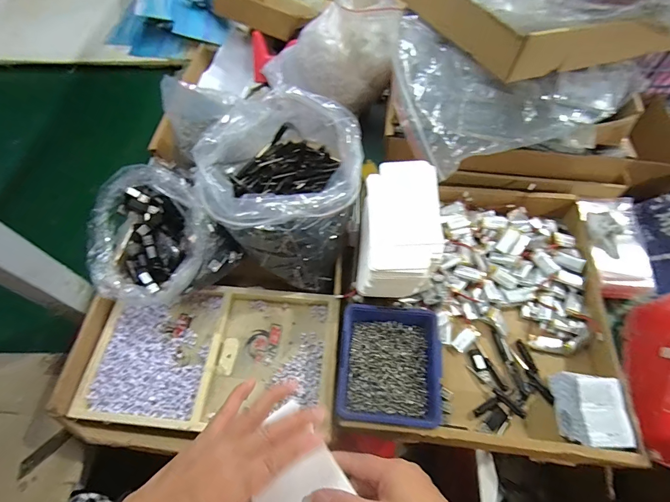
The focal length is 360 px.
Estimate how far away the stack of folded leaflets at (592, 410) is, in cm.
43.3
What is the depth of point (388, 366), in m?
0.44
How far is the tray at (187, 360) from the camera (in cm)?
48.7
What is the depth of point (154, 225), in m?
0.45
